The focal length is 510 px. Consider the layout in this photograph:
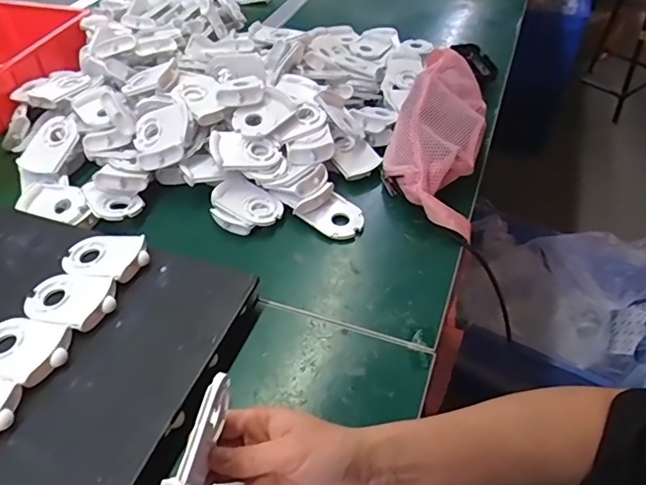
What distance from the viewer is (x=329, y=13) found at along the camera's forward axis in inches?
48.01

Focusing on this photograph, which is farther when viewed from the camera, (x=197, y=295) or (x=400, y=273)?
(x=400, y=273)

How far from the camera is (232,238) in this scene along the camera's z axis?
600 mm

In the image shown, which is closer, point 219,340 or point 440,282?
point 219,340

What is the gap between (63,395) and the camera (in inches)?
16.76

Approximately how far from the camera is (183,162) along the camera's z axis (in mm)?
636

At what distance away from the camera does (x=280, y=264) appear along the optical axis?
0.566m

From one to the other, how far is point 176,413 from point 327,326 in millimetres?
163

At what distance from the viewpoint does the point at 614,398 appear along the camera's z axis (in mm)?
388

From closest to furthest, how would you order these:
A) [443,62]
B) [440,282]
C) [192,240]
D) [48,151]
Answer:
[440,282], [192,240], [48,151], [443,62]

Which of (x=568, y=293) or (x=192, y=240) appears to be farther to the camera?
(x=568, y=293)

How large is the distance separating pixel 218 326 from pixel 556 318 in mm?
973

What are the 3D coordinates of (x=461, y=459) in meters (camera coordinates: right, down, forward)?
(0.100, 0.157, 0.368)

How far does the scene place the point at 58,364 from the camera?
43.7cm

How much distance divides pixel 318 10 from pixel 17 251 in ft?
3.067

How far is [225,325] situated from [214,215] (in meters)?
0.177

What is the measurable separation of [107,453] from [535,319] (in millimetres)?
1033

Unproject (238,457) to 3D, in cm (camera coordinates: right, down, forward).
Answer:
(-5.6, 14.2, 33.6)

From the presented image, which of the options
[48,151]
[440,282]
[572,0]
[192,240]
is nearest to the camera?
[440,282]

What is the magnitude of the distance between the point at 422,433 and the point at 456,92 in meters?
0.485

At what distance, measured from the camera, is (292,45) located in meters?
0.733

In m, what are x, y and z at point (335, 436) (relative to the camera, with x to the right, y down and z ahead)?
(0.009, 0.138, 0.361)

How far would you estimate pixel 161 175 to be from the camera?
26.45 inches
